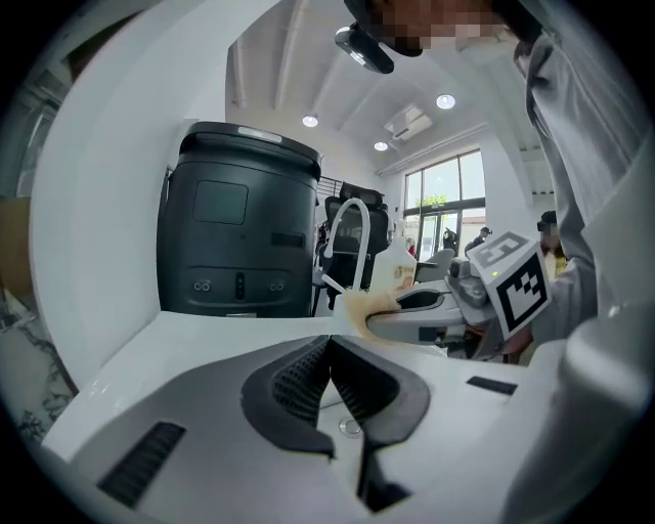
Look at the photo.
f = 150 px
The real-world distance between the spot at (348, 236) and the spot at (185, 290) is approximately 89.2 centimetres.
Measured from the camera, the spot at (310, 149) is 44.0 centimetres away.
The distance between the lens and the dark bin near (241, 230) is 42.3 centimetres.
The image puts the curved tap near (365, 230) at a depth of 32.3 centimetres.
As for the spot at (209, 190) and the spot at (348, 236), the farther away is the spot at (348, 236).
